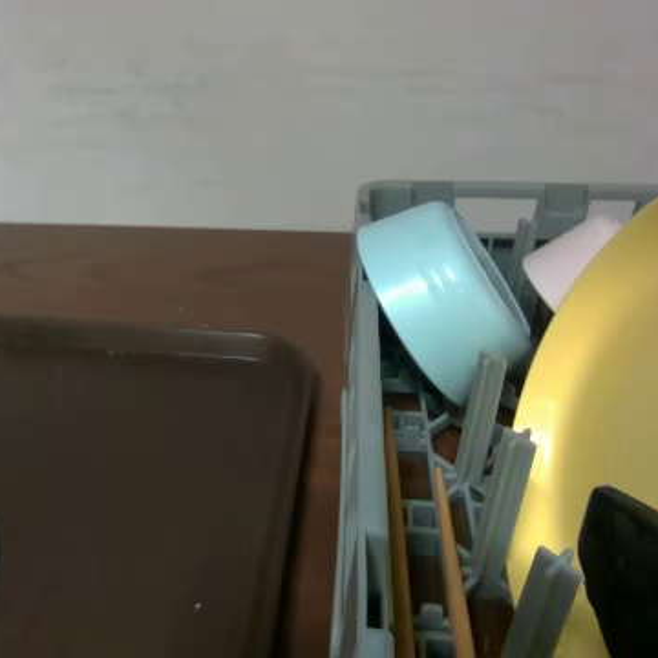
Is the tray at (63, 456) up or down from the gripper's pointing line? down
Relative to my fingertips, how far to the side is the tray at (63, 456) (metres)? 0.123 metres to the left
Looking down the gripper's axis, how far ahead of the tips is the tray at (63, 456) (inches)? 8.1 inches
